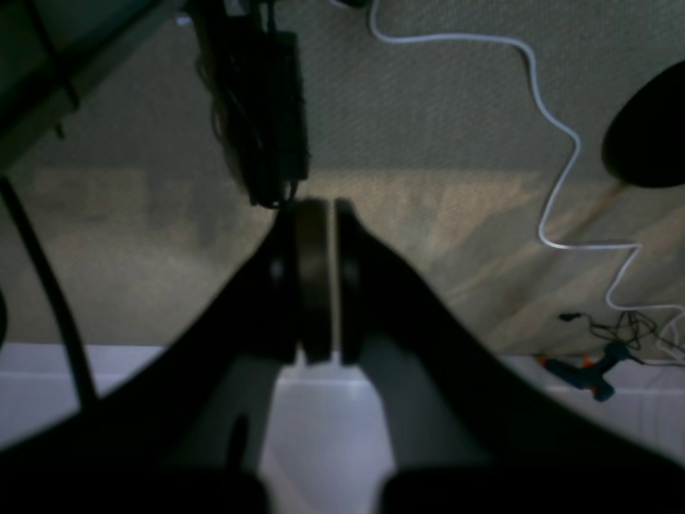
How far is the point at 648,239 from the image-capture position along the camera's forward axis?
774 millimetres

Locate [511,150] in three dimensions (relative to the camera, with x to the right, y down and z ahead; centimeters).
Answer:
(26.5, -16.6, 62.4)

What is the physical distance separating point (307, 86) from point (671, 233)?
2.422 ft

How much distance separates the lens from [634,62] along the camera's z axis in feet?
1.74

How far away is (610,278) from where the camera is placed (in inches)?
33.59

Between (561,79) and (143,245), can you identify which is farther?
(143,245)

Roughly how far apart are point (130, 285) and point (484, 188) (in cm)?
75.5

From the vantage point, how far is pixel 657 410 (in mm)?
1056

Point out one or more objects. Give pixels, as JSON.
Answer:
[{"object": "white cable", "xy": [576, 144]}]

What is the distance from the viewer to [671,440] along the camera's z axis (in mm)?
1016

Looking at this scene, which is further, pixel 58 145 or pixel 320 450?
pixel 320 450

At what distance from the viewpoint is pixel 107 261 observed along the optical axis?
79.8 centimetres

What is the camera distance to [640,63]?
0.53 meters

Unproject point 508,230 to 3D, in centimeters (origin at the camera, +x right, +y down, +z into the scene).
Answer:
(31.1, -4.9, 74.6)

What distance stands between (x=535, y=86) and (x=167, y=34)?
0.50m

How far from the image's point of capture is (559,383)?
1.11 meters

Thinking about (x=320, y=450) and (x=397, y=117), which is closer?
(x=397, y=117)

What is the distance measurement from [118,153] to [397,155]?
45.0 cm
